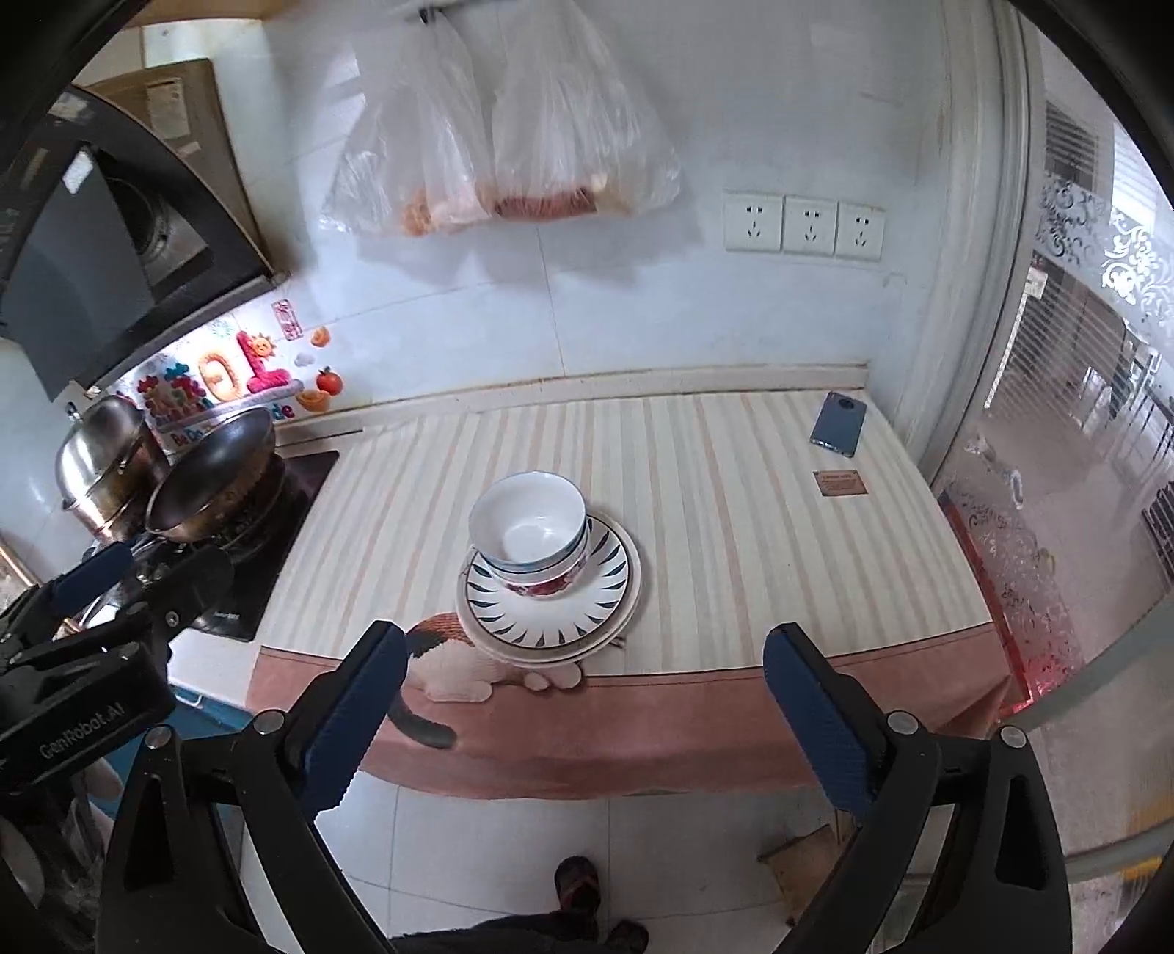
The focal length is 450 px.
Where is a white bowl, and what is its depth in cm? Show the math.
Position in the image: (527, 521)
Endpoints: (469, 522), (585, 522)
Size in the image = 585 − 469 = 116 px
True size ≈ 11.5 cm
Distance = focal length × true size ÷ size in the image = 450 × 11.5 ÷ 116 = 44.6 cm
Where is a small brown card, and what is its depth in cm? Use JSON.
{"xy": [833, 481], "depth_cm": 57.0}
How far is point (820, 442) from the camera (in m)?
0.62
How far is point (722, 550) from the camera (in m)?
0.52
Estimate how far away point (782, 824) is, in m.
0.83
